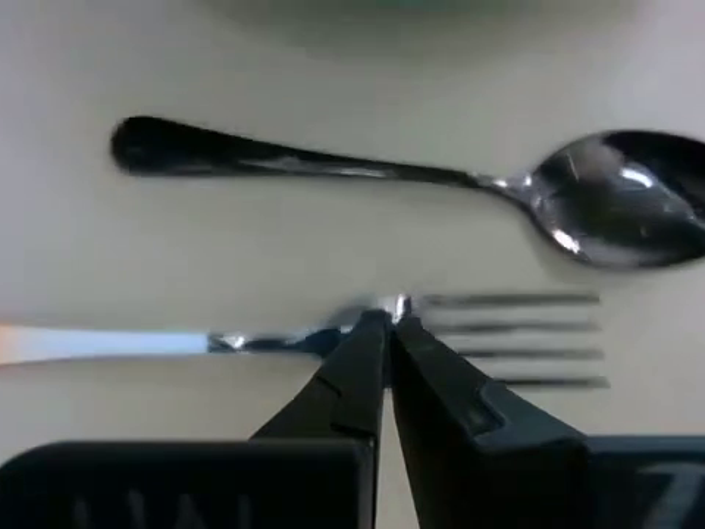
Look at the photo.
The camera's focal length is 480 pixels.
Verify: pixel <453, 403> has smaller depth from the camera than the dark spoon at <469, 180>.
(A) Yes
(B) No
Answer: A
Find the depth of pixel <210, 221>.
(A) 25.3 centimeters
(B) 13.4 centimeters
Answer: B
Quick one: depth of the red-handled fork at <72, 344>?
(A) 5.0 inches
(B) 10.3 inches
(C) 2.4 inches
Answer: A
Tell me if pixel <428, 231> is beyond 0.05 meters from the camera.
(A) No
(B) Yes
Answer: B
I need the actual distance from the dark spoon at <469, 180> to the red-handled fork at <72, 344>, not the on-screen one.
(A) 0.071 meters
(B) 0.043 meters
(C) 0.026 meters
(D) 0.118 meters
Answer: D
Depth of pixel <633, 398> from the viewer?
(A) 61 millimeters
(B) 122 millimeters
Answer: B
